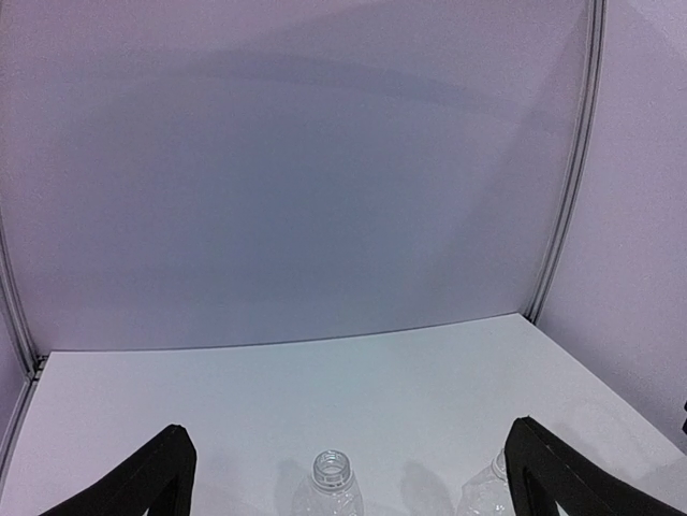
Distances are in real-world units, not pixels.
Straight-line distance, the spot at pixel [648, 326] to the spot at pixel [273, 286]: 76.6 centimetres.
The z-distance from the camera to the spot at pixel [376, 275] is 69.0 centimetres.
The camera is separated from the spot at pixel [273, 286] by 63.3 centimetres.
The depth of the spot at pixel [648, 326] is 55.6 centimetres.
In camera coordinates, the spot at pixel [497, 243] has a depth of 76.1 centimetres.
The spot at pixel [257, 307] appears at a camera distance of 64.0 centimetres.
